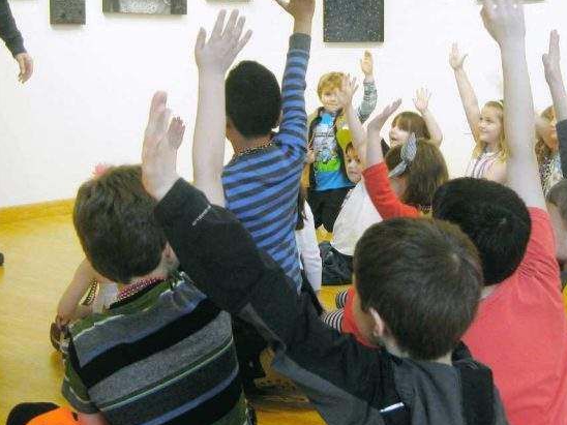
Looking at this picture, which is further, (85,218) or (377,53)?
(377,53)

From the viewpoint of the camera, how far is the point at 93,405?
2.48m

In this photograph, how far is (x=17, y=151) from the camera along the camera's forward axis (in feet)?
22.6

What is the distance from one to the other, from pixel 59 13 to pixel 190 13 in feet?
4.39

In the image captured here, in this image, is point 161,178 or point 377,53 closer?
point 161,178

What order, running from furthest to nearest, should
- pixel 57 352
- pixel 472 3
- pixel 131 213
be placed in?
1. pixel 472 3
2. pixel 57 352
3. pixel 131 213

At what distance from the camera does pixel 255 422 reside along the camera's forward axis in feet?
9.20

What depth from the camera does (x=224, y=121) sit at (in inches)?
88.8

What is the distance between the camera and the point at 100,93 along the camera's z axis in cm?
743

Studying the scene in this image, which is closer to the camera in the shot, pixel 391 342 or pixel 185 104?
pixel 391 342

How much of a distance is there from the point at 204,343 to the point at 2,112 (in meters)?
4.74

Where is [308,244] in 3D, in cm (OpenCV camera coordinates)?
(10, 12, 409)

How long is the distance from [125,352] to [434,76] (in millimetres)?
6135

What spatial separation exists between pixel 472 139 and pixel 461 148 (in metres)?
0.11

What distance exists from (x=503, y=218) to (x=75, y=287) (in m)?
1.74

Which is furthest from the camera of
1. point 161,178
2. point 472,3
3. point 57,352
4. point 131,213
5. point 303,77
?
point 472,3

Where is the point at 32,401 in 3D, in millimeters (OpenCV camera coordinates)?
(-812, 611, 3461)

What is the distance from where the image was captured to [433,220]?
6.31 feet

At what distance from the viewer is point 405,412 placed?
1.83m

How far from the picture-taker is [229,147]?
9254 mm

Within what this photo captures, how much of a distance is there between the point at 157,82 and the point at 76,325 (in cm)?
562

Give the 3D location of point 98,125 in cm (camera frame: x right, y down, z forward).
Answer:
(-131, -62, 744)

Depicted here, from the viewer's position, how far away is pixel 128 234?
2.35 metres
